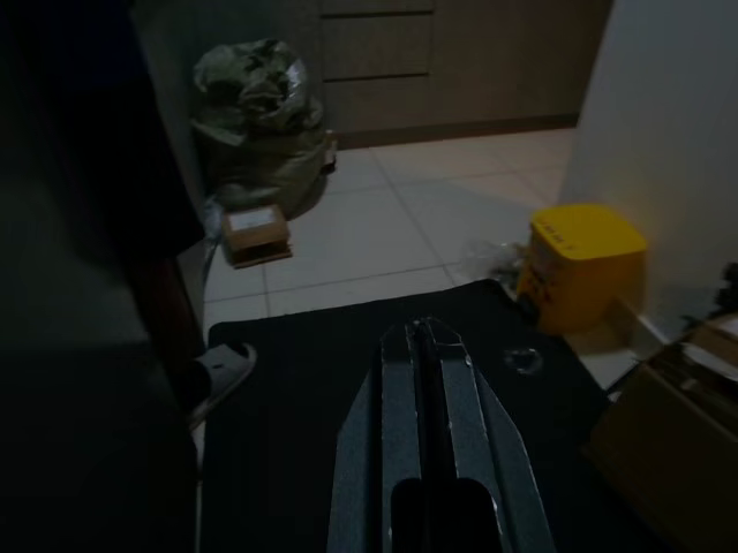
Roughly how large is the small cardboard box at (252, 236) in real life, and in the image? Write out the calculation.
True span ≈ 20.2 cm
Opposite edges: (225, 242), (288, 230)
Span in pixels = sqrt((288 - 225)^2 + (242 - 230)^2) = 64 px
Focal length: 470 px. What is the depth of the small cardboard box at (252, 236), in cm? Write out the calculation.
Depth = focal length * true span / span in pixels = 470 * 20.2 / 64 = 148.3 cm
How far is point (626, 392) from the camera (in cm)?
85.2
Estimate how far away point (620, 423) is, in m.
0.87
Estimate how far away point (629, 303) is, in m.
1.23
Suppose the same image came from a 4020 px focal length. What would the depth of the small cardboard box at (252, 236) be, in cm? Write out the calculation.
Depth = focal length * true span / span in pixels = 4020 * 20.2 / 64 = 1268.8 cm
